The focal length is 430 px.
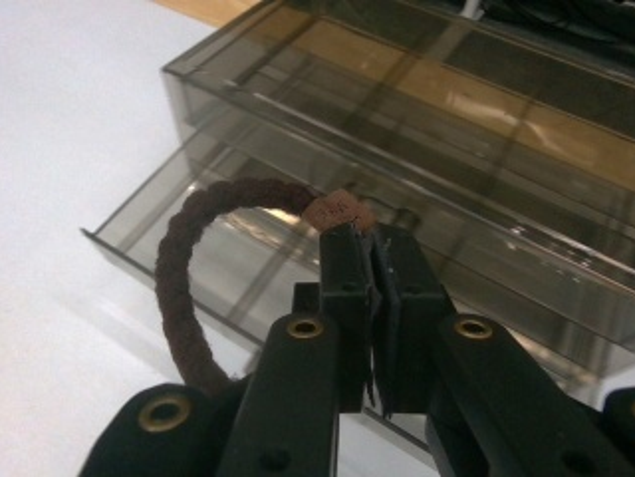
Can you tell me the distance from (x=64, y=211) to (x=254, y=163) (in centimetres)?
14.6

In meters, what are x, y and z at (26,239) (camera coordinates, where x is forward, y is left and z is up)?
(0.264, 0.178, -0.001)

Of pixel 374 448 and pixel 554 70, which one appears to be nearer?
pixel 374 448

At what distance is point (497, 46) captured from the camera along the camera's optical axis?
23.6 centimetres

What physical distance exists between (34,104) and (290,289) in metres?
0.251

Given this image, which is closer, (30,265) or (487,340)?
(487,340)

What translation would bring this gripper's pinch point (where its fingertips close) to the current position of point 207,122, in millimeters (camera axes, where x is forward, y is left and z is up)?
(98, 63, 63)

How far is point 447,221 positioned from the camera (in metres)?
0.172

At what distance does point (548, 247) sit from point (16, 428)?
250mm

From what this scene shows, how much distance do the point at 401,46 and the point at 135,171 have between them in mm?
191

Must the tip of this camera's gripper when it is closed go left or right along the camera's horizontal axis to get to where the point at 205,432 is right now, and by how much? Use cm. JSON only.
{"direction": "left", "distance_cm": 2.4}

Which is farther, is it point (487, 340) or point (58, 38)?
point (58, 38)

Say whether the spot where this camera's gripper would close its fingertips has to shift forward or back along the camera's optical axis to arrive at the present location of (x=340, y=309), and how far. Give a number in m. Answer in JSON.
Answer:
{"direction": "back", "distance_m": 0.036}

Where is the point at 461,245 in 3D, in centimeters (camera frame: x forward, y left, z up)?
(17.7, -5.9, -0.3)

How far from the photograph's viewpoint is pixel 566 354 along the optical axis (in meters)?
0.228

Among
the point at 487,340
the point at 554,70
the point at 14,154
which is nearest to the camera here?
the point at 487,340

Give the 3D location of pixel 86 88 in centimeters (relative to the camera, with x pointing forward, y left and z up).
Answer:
(34.1, 18.3, 11.9)

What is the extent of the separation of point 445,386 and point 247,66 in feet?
0.648

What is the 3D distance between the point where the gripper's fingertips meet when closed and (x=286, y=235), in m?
0.164

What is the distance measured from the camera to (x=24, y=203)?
10.93 inches

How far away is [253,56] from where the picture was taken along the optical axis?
22.6cm

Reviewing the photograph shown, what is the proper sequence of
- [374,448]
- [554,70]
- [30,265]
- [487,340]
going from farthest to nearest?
[30,265], [554,70], [374,448], [487,340]

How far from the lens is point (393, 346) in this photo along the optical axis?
77 millimetres

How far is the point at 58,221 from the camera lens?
0.272 m

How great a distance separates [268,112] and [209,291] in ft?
0.374

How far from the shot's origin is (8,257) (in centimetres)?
25.7

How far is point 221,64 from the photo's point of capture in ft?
0.696
